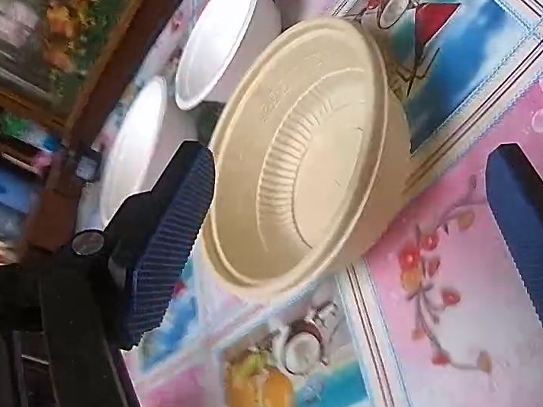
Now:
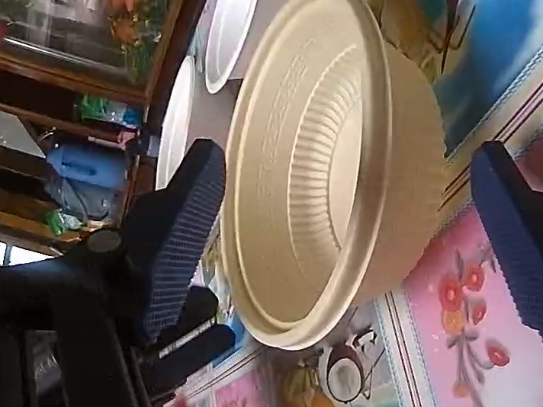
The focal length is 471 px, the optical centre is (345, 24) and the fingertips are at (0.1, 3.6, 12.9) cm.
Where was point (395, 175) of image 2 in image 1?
[382, 166]
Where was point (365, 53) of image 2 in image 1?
[371, 73]
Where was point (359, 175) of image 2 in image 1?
[356, 166]
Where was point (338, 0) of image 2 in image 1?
[342, 29]
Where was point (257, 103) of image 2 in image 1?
[241, 114]
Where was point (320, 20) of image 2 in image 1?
[315, 46]
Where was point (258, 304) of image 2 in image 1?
[234, 270]
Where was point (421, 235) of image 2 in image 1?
[388, 214]
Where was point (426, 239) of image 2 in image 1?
[389, 218]
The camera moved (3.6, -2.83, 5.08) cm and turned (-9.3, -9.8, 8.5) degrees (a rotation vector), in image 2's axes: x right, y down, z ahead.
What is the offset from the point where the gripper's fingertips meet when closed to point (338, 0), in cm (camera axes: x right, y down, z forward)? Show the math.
In image 1: (342, 29)
Lens distortion: small
Corrected for the turn = (342, 29) rotated by (9.3, 9.8, -8.5) degrees = (419, -54)
Parallax in x = 419 - 338 = 81 px
Pixels from centre = 419 - 345 = 74 px
Depth = (focal length · move right - pixels from centre · move ahead) / parallax = (471 · 3.6 - 74 · 5.08) / 81 = (1695.6 - 375.92) / 81 = 1319.68 / 81 = 16.3 cm
Right of the camera = (x - centre x) · depth / focal length = (338 - 345) · 16.3 / 471 = -0.2 cm
Down from the camera = (y - centre y) · depth / focal length = (0 - 24) · 16.3 / 471 = -0.8 cm
Offset = (right, down, depth) - fingertips = (-0.2, -0.8, 16.3) - (0.1, 3.6, 12.9) = (-0.3, -4.4, 3.4) cm
Between the fingers? no
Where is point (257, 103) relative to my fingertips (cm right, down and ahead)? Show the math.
In image 1: (241, 114)
Lens distortion: small
Corrected for the turn = (241, 114) rotated by (9.3, 9.8, -8.5) degrees = (332, 43)
Parallax in x = 332 - 257 = 75 px
Pixels from centre = 332 - 345 = -13 px
Depth = (focal length · move right - pixels from centre · move ahead) / parallax = (471 · 3.6 - (-13) · 5.08) / 75 = (1695.6 - (-66.04)) / 75 = 1761.64 / 75 = 23.5 cm
Right of the camera = (x - centre x) · depth / focal length = (257 - 345) · 23.5 / 471 = -4.4 cm
Down from the camera = (y - centre y) · depth / focal length = (103 - 24) · 23.5 / 471 = 3.9 cm
Offset = (right, down, depth) - fingertips = (-4.4, 3.9, 23.5) - (0.1, 3.6, 12.9) = (-4.5, 0.3, 10.6) cm
Between the fingers? no
